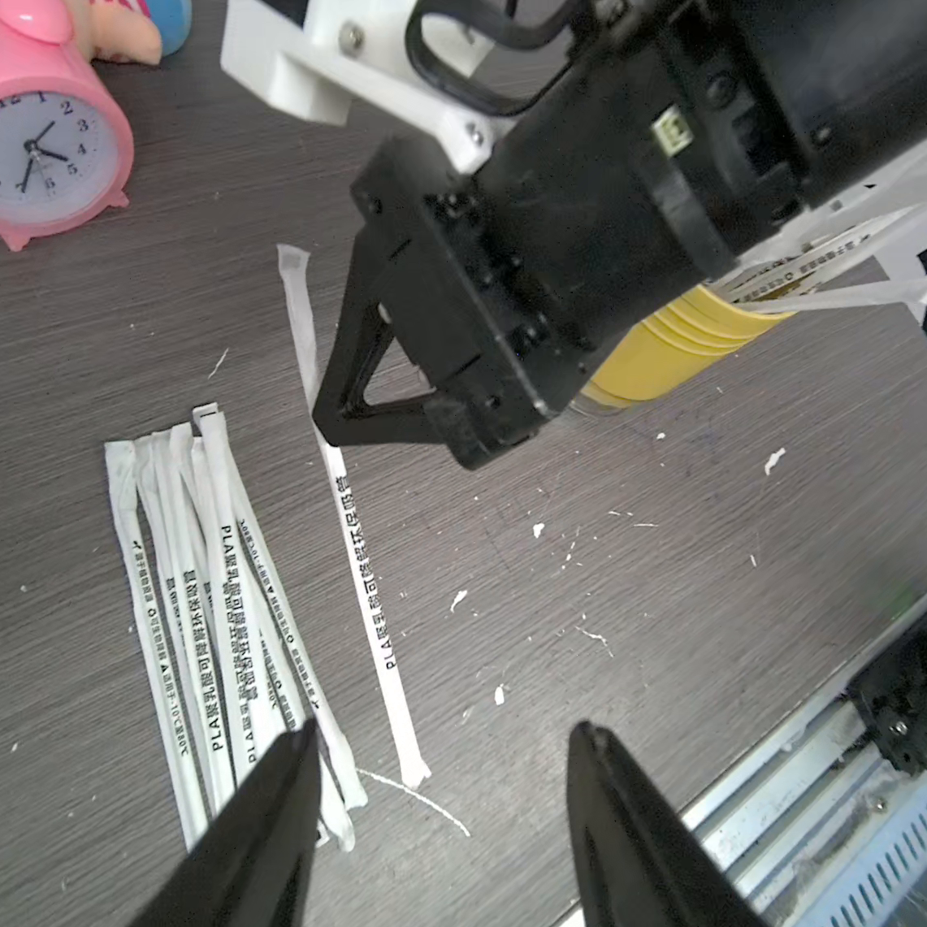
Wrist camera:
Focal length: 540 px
The yellow storage container at pixel 669,357 is how far from the camera? Say it as you would aloud. Three hundred thirty millimetres
Would moving the gripper 520 millimetres in its pointing direction leave it still before the pink alarm clock at pixel 20,145? No
Sideways move to line up with the pink alarm clock at pixel 20,145, please. Say it as you would aloud. Two hundred twenty-six millimetres to the left
how far left-right is the yellow storage container at pixel 669,357 relative to the hand
Say it as you would aloud. One hundred forty-two millimetres to the right
Give the up/down error between the gripper's forward axis and the pink alarm clock at pixel 20,145, measured in the wrist camera view. Say it as you would aloud. Ninety-five millimetres up
